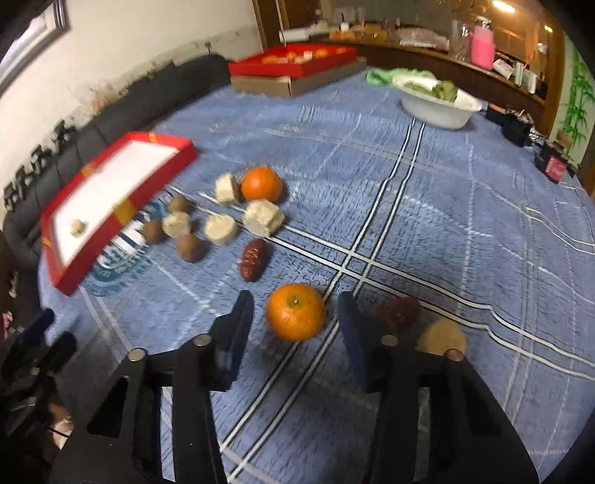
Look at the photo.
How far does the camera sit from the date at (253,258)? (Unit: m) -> 0.153 metres, roughly.
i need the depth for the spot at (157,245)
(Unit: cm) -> 19.3 centimetres, roughly.
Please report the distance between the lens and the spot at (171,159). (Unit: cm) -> I'd estimate 24.7 centimetres.
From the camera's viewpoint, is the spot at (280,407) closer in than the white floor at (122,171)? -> Yes.
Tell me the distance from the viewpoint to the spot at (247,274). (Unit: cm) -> I'd say 15.0 centimetres.
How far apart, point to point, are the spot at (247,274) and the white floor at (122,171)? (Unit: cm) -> Best guess: 33.8 centimetres.
